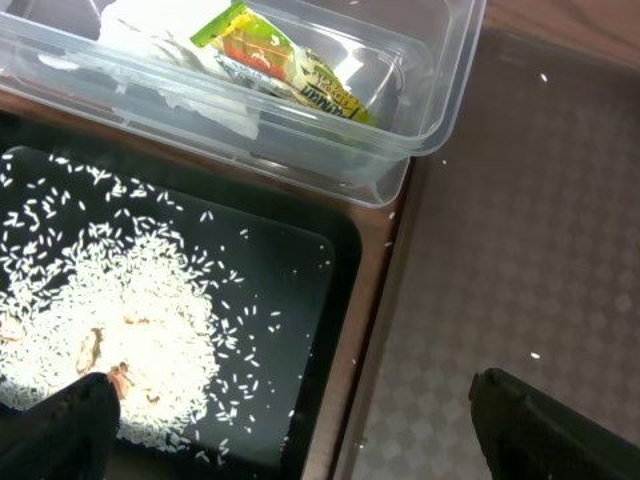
sensor-to-point (412,159) distance: 32.9 cm
greater camera distance (point (528,422), point (60,363)): point (60,363)
distance from camera to point (179,139): 30.4 cm
lens-to-point (248,319) distance: 29.3 cm
further back: point (84,312) or point (548,215): point (548,215)
